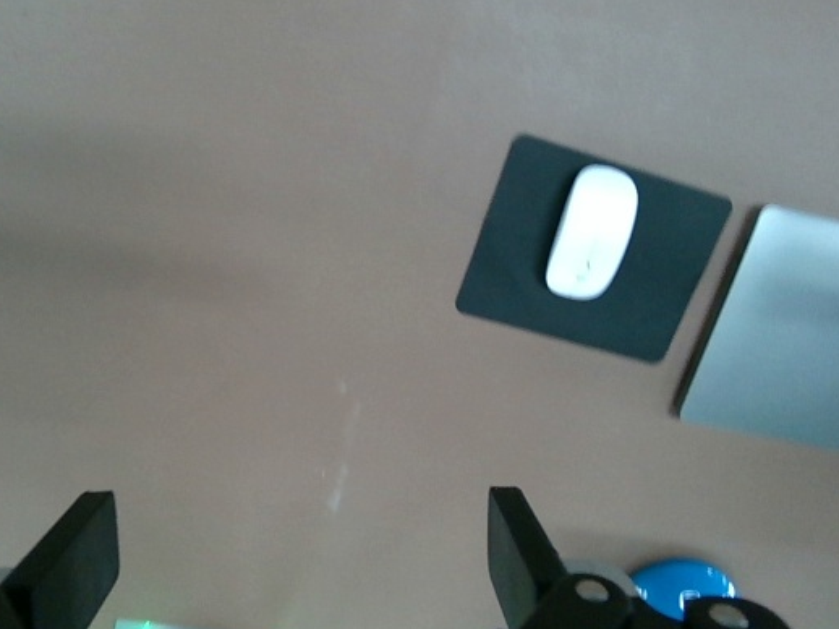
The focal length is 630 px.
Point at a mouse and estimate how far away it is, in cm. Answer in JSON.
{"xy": [593, 234], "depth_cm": 51.8}
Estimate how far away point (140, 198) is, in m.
0.517
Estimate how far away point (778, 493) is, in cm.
63.0
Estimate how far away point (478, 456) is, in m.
0.600
